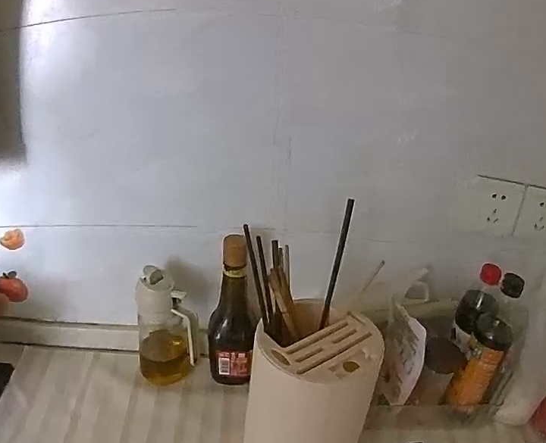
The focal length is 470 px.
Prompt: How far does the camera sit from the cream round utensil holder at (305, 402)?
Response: Its depth is about 46.3 cm.

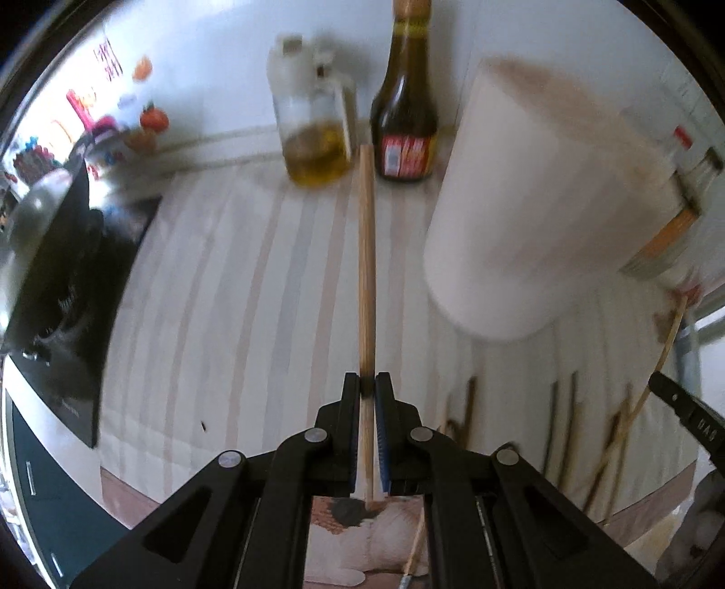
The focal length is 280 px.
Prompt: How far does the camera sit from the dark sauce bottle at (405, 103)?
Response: Its depth is about 21.1 cm.

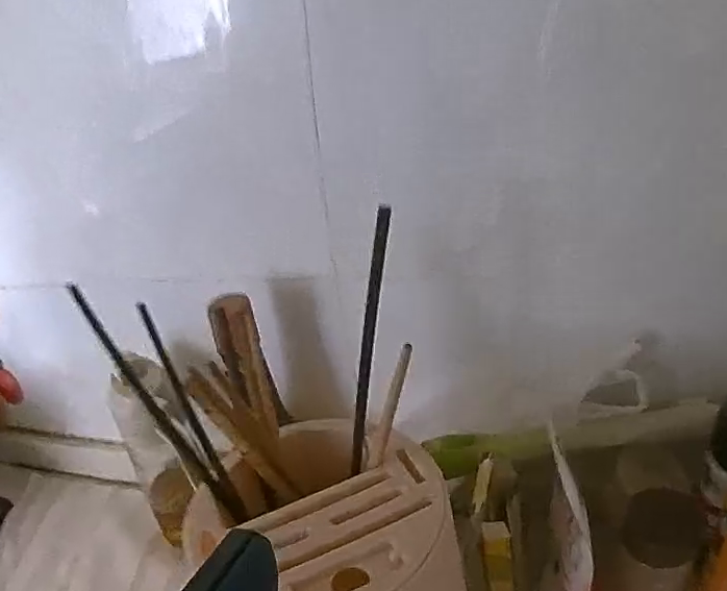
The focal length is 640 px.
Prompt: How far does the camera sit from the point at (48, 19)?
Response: Its depth is about 42.8 cm.

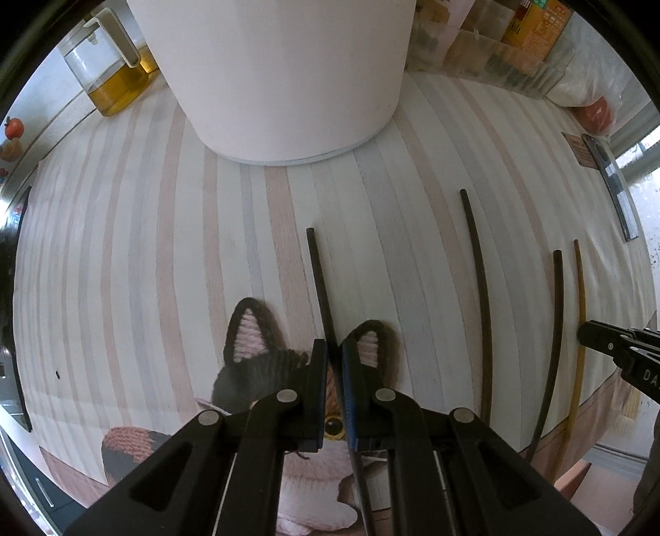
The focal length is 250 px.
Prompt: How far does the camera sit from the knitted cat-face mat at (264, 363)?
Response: Its depth is about 13.5 cm.

